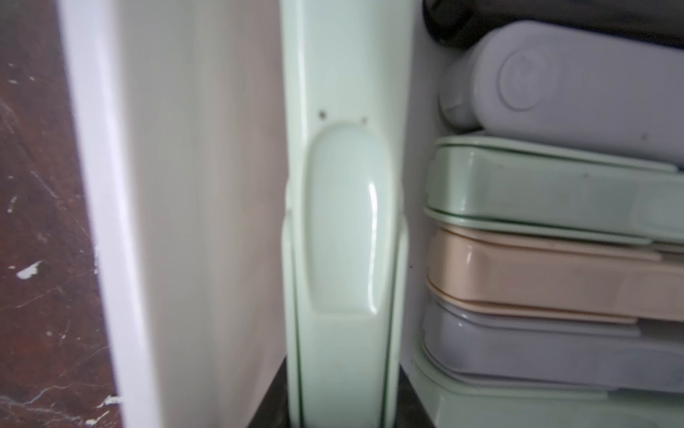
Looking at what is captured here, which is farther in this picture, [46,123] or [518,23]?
[46,123]

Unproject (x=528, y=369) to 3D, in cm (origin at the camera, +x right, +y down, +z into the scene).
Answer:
(7.0, 5.4, 9.4)

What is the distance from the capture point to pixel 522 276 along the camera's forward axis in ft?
0.284

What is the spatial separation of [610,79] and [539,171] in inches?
1.26

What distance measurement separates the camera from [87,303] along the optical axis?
0.114 meters

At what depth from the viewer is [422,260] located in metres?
0.118

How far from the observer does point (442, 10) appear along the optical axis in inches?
3.29

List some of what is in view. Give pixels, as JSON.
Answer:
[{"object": "mint green pliers", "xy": [348, 223]}]

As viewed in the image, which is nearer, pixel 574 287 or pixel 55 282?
pixel 574 287

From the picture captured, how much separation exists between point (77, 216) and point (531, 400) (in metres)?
0.202

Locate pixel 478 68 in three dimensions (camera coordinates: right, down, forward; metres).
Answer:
(0.041, -0.041, 0.075)

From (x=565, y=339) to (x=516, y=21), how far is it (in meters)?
0.102

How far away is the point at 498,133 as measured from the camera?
8.0 centimetres

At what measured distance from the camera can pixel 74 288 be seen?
0.113 metres

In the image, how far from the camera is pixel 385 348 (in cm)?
6.0

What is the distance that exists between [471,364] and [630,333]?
58 millimetres

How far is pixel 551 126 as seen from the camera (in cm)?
7.9
